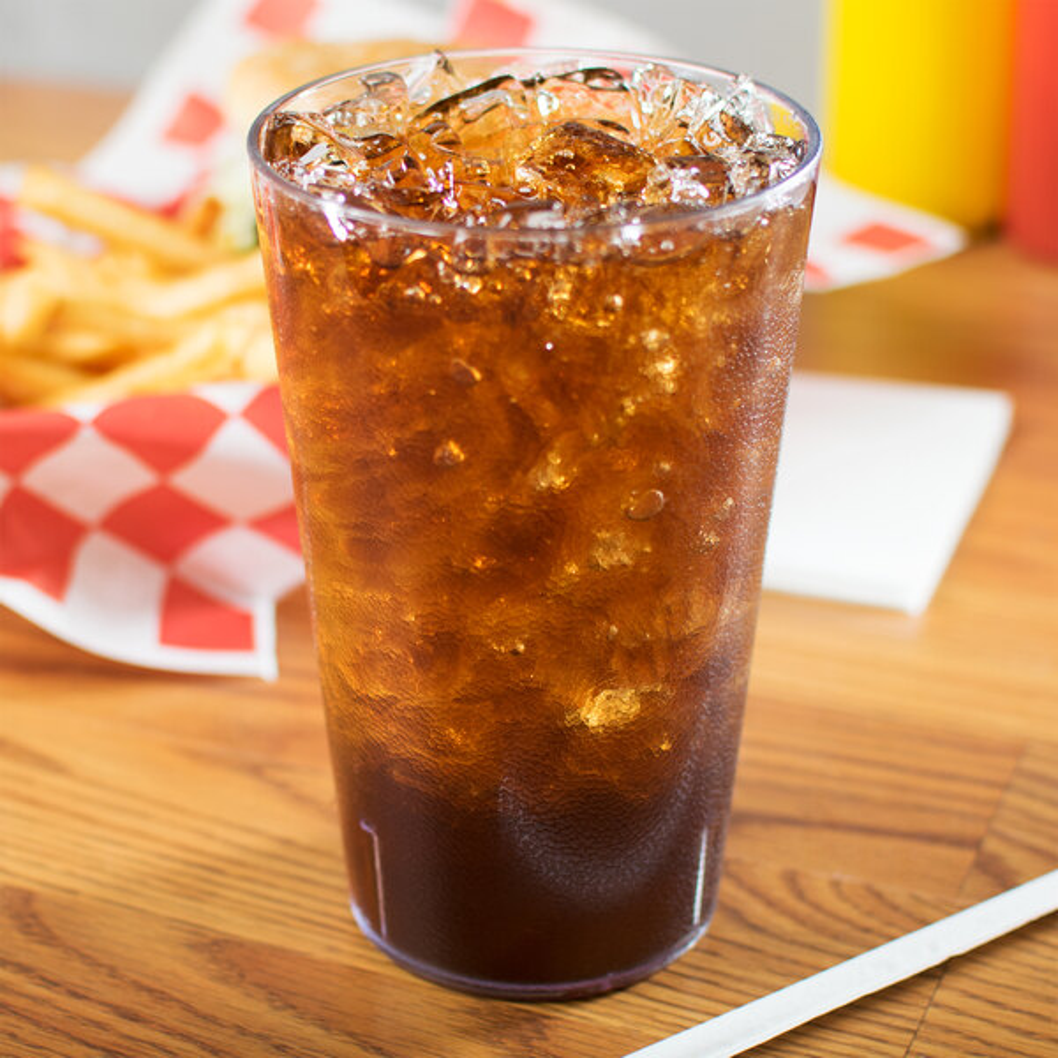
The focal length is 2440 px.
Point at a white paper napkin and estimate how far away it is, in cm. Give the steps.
Position in the image: (879, 485)
Endpoints: (790, 591), (960, 388)
Apparent size = sqrt((960 - 790)**2 + (591 - 388)**2) = 265 px
Actual size ~ 6.2 cm
Distance = focal length * actual size / apparent size = 2440 * 6.2 / 265 = 57.1 cm
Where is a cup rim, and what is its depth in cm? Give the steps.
Position in the image: (549, 233)
Endpoints: (247, 149), (819, 149)
Apparent size = 819 - 247 = 572 px
Actual size ~ 8.2 cm
Distance = focal length * actual size / apparent size = 2440 * 8.2 / 572 = 35.0 cm
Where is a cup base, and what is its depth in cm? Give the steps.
Position in the image: (522, 986)
Endpoints: (360, 930), (692, 947)
Apparent size = sqrt((692 - 360)**2 + (947 - 930)**2) = 332 px
Actual size ~ 5.5 cm
Distance = focal length * actual size / apparent size = 2440 * 5.5 / 332 = 40.4 cm
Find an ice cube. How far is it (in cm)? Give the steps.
Position in the image: (582, 166)
Endpoints: (519, 164), (653, 168)
Apparent size = sqrt((653 - 519)**2 + (168 - 164)**2) = 134 px
Actual size ~ 2.0 cm
Distance = focal length * actual size / apparent size = 2440 * 2.0 / 134 = 36.4 cm
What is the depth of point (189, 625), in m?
0.52
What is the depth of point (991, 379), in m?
0.63
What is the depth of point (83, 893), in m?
0.44
